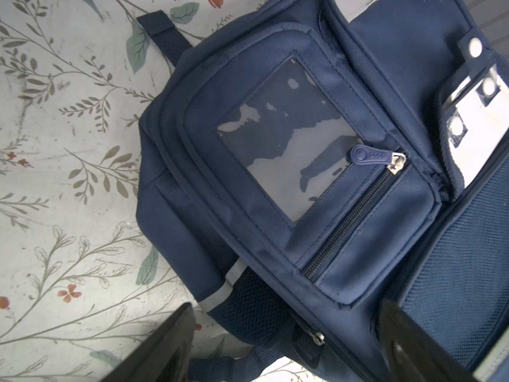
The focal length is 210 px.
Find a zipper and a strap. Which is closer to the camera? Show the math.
Zipper: at (363, 154), depth: about 15.2 cm
Strap: at (170, 41), depth: about 18.6 cm
Compare the depths: 15.2 < 18.6
Closer to the camera: zipper
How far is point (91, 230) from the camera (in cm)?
16.6
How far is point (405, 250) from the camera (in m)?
0.148
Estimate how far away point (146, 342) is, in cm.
7.1
